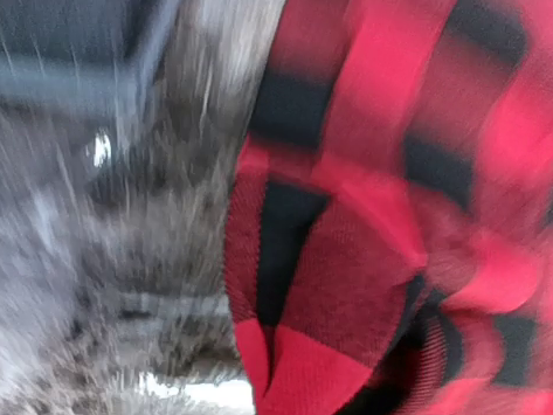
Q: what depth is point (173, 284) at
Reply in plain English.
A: Maybe 14.0 centimeters.
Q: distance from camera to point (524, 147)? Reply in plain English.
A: It's roughly 15.3 centimeters from the lens.
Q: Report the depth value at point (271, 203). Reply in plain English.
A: Roughly 13.0 centimeters from the viewpoint.
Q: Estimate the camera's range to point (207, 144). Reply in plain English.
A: It's 14.2 centimeters away.
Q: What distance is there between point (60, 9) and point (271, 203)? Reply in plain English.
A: Looks like 11.6 centimeters.
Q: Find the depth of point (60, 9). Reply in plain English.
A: 13.2 centimeters.
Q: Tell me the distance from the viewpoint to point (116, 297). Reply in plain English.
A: 13.6 centimeters or so.
